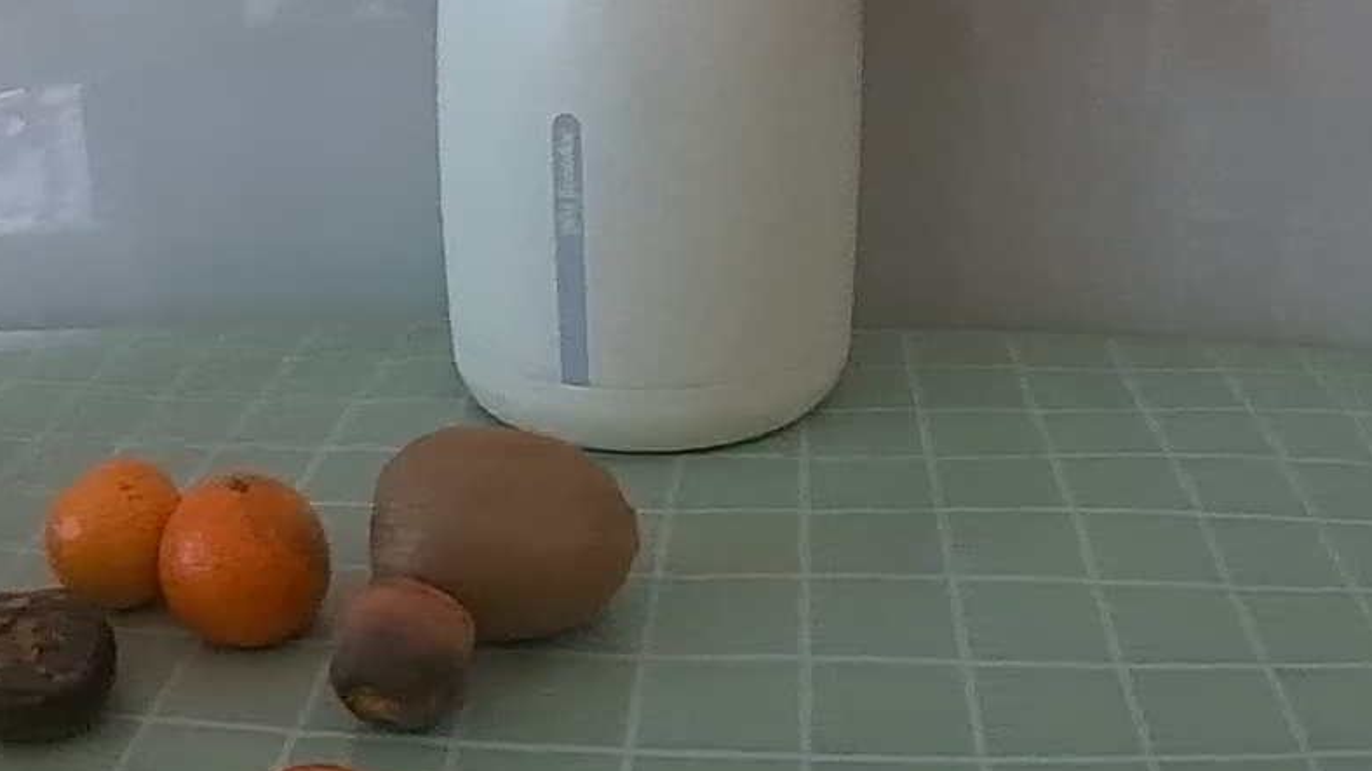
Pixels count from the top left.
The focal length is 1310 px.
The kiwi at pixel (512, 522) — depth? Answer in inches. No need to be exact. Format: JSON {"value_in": 11}
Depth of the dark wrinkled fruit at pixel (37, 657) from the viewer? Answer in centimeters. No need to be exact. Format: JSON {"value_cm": 25}
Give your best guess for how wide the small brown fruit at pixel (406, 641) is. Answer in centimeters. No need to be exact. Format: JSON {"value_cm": 3}
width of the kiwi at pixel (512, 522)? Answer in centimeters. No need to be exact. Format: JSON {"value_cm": 6}
